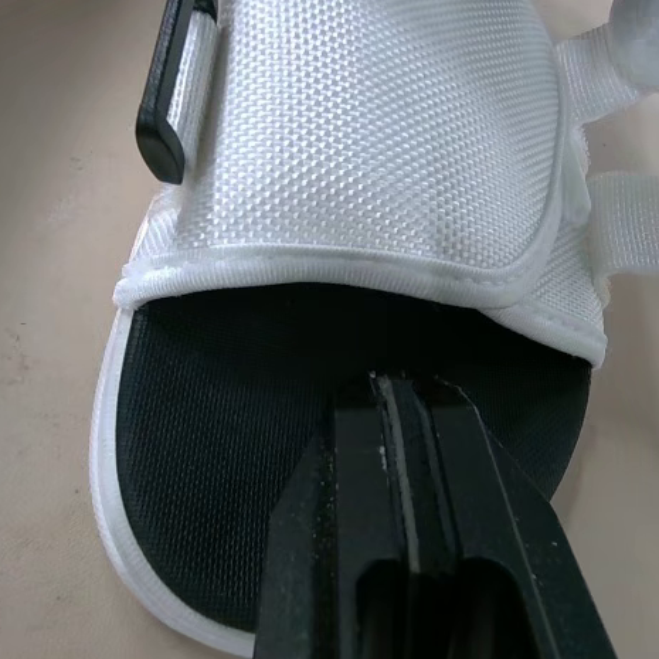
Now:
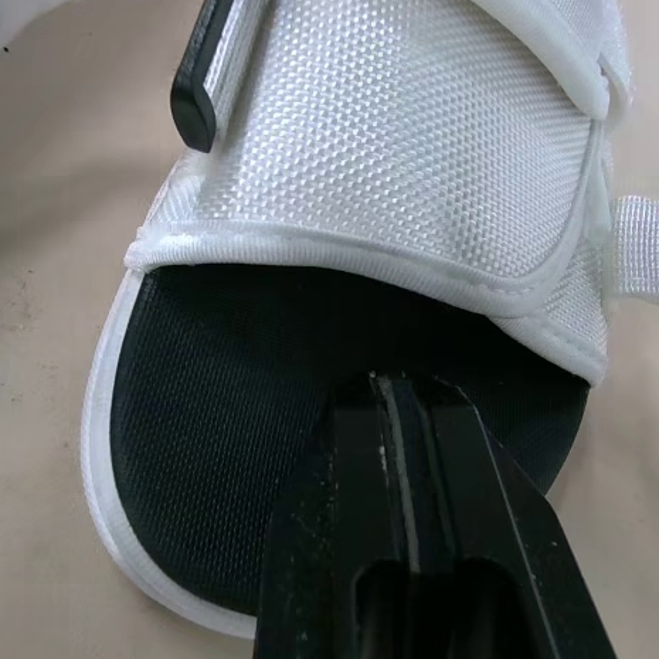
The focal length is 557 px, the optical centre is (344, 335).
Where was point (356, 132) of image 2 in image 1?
[323, 145]
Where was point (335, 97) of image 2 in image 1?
[298, 113]
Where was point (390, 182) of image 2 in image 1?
[362, 189]
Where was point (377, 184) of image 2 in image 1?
[350, 194]
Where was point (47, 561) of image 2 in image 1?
[71, 610]
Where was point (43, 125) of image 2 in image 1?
[18, 177]
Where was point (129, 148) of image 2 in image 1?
[105, 188]
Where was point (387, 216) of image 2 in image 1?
[364, 223]
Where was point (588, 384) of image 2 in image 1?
[590, 364]
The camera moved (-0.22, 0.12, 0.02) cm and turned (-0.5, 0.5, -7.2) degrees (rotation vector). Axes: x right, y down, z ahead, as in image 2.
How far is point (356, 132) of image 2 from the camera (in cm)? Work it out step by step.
Same point in image 1: (323, 145)
Lens distortion: small
Without the rotation = (323, 145) rotated by (0.5, -0.5, 7.2) degrees = (342, 138)
Disparity in x = 342 − 356 = -14 px
Pixels from centre = 342 − 344 = -2 px
Depth = (focal length × move right − pixels from centre × move ahead) ÷ disparity = (557 × (-0.22) − (-2) × 0.02) ÷ (-14) = (-122.54 − (-0.04)) ÷ (-14) = -122.5 ÷ (-14) = 8.8 cm
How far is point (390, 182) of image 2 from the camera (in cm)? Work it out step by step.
Same point in image 1: (362, 189)
Lens distortion: small
Without the rotation = (362, 189) rotated by (0.5, -0.5, 7.2) degrees = (376, 187)
Disparity in x = 376 − 390 = -14 px
Pixels from centre = 376 − 344 = 32 px
Depth = (focal length × move right − pixels from centre × move ahead) ÷ disparity = (557 × (-0.22) − 32 × 0.02) ÷ (-14) = (-122.54 − 0.64) ÷ (-14) = -123.18 ÷ (-14) = 8.8 cm
